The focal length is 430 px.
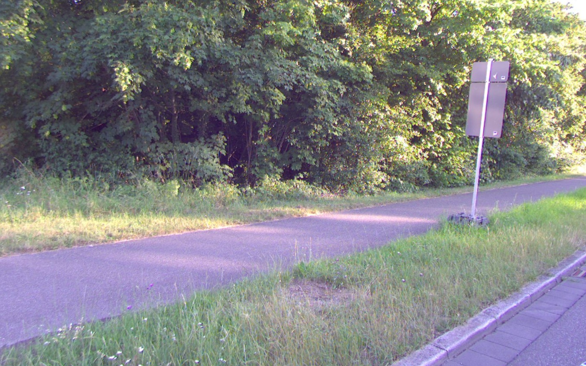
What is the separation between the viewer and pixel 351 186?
41.2ft

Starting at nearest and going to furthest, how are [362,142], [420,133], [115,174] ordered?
[115,174], [362,142], [420,133]

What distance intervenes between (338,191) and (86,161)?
22.2ft

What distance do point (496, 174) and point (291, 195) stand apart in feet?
47.2

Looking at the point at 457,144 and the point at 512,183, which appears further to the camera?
the point at 512,183

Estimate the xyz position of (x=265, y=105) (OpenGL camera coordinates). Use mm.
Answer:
(-732, 1941, -11022)

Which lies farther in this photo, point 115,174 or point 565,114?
point 565,114

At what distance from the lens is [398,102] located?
14.4 m

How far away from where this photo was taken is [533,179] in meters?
20.8

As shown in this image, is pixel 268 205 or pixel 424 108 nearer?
pixel 268 205

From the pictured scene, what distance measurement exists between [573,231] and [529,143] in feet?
53.2

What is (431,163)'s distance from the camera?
1702 cm

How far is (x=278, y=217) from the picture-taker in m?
8.41

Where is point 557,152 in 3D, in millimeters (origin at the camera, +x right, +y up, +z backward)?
(17182, 1983, -30000)

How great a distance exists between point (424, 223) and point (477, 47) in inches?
277

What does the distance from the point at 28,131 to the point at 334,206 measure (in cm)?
861

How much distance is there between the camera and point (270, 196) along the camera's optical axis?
10.7 meters

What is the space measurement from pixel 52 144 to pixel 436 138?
12.2m

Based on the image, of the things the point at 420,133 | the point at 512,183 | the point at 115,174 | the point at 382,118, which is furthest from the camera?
the point at 512,183

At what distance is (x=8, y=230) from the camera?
19.1 feet

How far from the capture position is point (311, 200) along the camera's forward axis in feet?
34.6

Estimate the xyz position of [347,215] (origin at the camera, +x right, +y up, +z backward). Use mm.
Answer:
(1096, -621, -9054)

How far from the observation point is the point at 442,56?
14.2 metres
